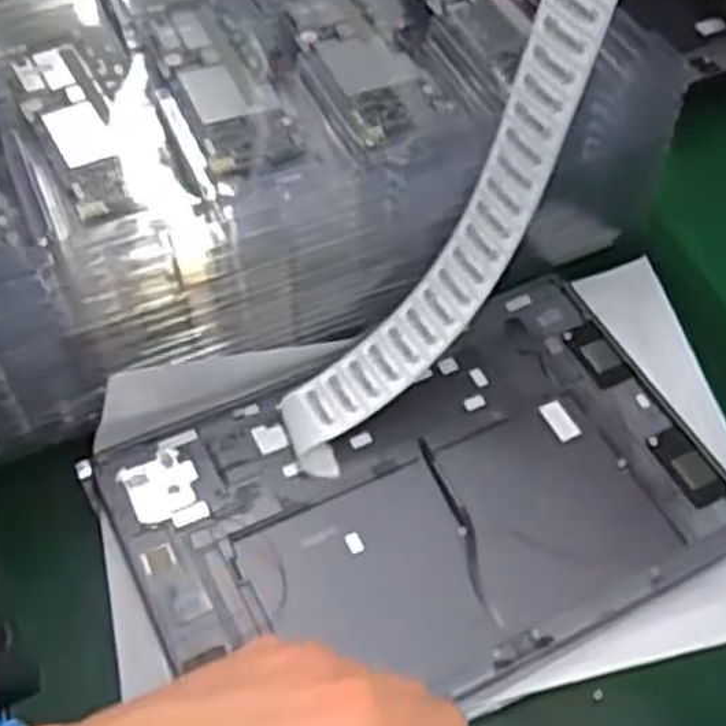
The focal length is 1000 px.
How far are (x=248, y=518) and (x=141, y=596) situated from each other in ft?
0.182

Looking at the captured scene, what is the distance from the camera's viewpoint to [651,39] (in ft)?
1.509

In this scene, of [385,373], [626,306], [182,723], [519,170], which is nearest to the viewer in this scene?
[182,723]

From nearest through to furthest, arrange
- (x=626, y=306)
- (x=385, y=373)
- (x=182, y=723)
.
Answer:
(x=182, y=723), (x=385, y=373), (x=626, y=306)

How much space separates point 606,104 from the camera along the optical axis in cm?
44.3

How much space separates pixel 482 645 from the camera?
0.407 metres

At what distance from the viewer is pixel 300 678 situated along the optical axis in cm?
29.6

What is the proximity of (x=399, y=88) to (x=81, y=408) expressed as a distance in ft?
0.678

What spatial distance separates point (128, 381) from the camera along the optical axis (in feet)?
1.412

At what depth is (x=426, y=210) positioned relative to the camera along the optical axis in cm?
43.4

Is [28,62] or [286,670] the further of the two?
[28,62]

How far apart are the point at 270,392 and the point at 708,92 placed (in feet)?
1.134

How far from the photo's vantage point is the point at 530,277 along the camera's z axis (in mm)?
514

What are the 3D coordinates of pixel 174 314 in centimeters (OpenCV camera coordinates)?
(-7.9, -2.0, 41.6)

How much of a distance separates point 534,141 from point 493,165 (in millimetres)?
25

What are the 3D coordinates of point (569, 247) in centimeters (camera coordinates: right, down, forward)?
(10.3, -5.8, 50.2)

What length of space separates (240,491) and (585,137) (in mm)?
219

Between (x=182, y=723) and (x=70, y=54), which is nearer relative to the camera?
(x=182, y=723)

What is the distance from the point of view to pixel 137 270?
393mm

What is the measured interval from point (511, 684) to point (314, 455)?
0.130 m

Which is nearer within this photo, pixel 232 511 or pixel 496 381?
pixel 232 511

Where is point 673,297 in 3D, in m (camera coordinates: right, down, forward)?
(0.160, -0.034, 0.522)

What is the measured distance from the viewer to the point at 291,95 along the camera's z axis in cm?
47.0
